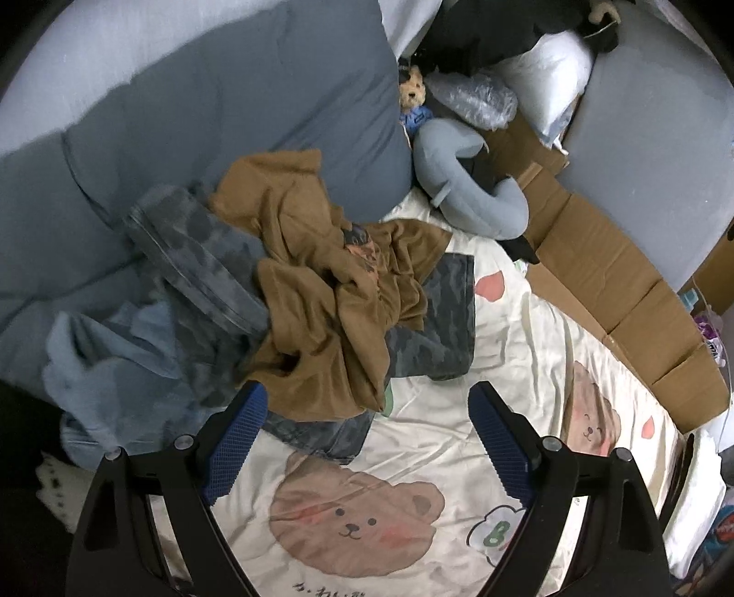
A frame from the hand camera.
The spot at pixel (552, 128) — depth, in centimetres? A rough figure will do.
40 cm
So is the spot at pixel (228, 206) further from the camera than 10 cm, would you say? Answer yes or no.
yes
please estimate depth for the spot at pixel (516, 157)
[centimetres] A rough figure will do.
51 cm
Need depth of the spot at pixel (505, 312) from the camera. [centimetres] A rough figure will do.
48 cm
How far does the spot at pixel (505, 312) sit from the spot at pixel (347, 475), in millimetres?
387 mm
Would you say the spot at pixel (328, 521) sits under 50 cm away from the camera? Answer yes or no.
yes
